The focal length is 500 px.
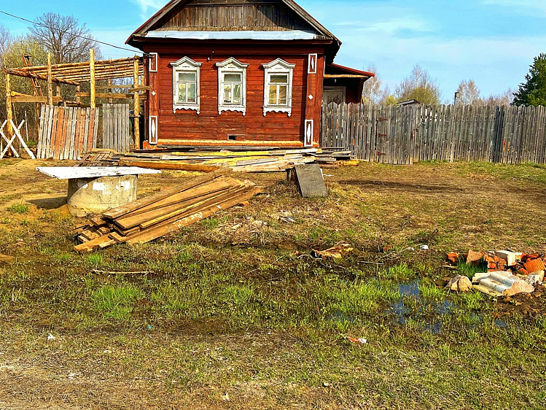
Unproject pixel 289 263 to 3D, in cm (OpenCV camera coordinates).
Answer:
(20, 76, 654)

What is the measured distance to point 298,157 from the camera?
1518 cm

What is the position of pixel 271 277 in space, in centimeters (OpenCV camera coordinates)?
(-2, 86, 599)

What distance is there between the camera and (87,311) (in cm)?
480

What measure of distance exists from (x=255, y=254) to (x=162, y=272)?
137 cm

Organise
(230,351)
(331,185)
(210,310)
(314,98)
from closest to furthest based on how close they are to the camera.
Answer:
(230,351)
(210,310)
(331,185)
(314,98)

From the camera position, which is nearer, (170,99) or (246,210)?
(246,210)

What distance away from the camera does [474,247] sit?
283 inches

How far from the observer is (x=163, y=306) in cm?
493

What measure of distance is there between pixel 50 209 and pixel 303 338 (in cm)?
645

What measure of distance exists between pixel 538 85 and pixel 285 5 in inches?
837

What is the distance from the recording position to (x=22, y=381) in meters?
3.48

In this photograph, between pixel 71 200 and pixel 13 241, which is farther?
pixel 71 200

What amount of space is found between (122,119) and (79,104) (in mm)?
3359

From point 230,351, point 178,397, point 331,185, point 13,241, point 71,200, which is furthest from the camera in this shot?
point 331,185

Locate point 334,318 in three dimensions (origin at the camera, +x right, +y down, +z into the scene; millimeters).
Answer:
(575, 1069, 4803)

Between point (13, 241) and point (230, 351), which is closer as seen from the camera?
point (230, 351)

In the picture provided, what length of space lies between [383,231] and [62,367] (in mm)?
5591

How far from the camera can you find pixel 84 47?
124ft

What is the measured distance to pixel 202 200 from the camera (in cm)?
849

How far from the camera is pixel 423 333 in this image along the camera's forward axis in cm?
453

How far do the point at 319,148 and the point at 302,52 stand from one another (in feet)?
10.7

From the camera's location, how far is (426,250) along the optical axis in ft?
23.3
